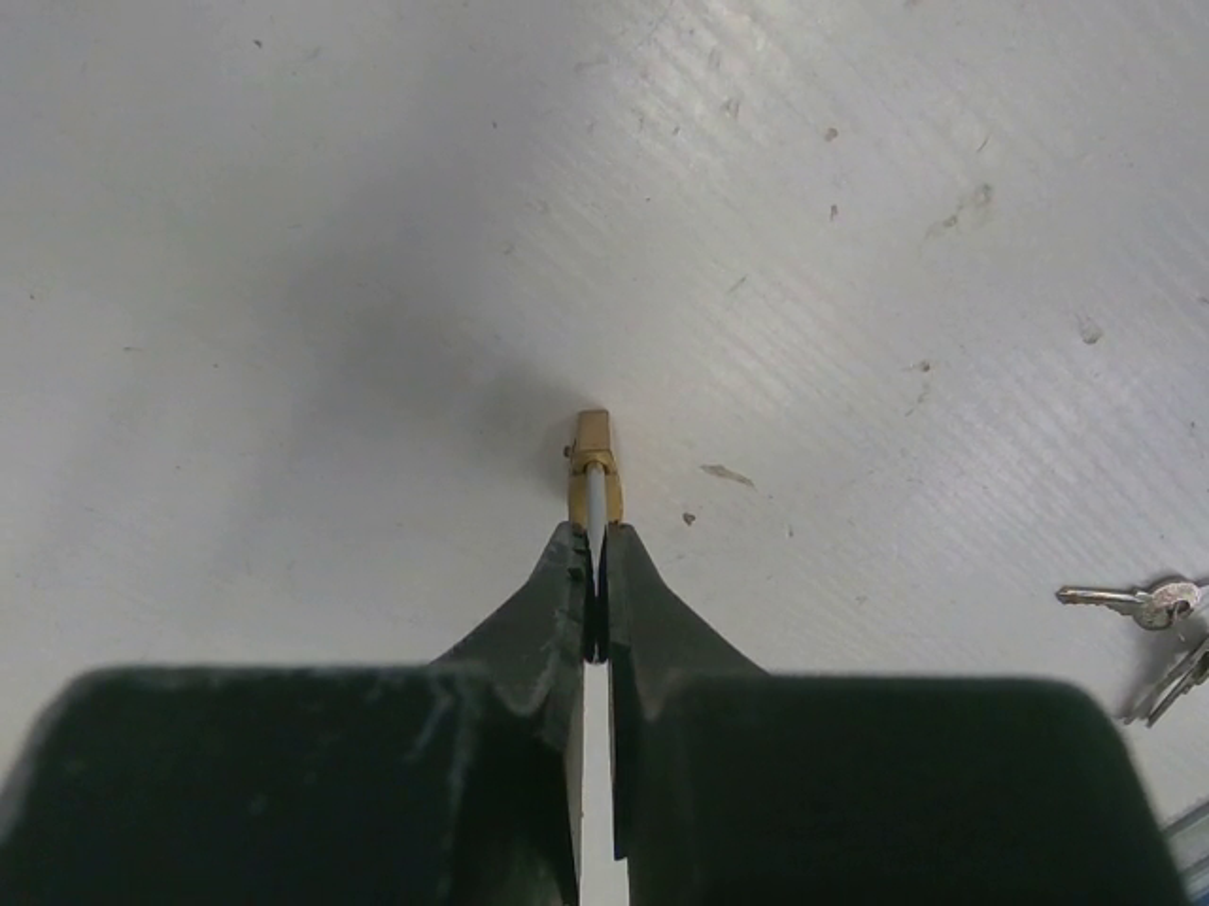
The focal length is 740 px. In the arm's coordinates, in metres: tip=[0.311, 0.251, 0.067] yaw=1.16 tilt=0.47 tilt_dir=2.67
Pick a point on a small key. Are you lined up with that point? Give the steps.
Small key: at (1168, 603)
Spot straight below the gripper: (598, 500)
Offset right in the picture ≈ 0.175 m
Offset up in the picture ≈ -0.054 m
Picture right, in the arm's axes = (cos(yaw), sin(yaw)) = (cos(1.16), sin(1.16)) = (0.399, 0.917)
Picture up, in the arm's axes = (-sin(yaw), cos(yaw)) = (-0.917, 0.399)
Move = offset right × picture right + offset up × picture up = 0.175 × (0.399, 0.917) + (-0.054) × (-0.917, 0.399) = (0.119, 0.139) m
Target = tip + move = (0.311, 0.251) + (0.119, 0.139) = (0.430, 0.390) m
Length of the move = √(0.119² + 0.139²) = 0.183 m
Lined up (within 0.02 m)? 0.183 ≥ 0.02, so no
